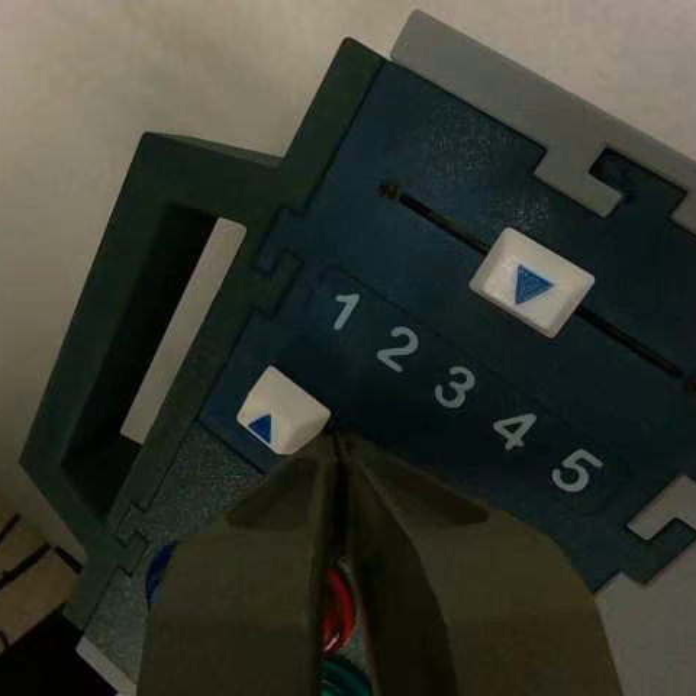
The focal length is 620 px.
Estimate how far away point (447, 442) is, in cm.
13.8
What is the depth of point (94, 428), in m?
0.196
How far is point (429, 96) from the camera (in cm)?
12.2
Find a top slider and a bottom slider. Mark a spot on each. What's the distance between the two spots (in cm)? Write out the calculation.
Top slider: pixel (531, 283), depth ≈ 10.8 cm
Bottom slider: pixel (284, 411), depth ≈ 14.9 cm
Offset across the image ≈ 5.2 cm
Depth offset = 14.9 - 10.8 = 4.1 cm
Total distance = sqrt(offset across the image^2 + depth offset^2) = sqrt(5.2^2 + 4.1^2) = 6.6 cm
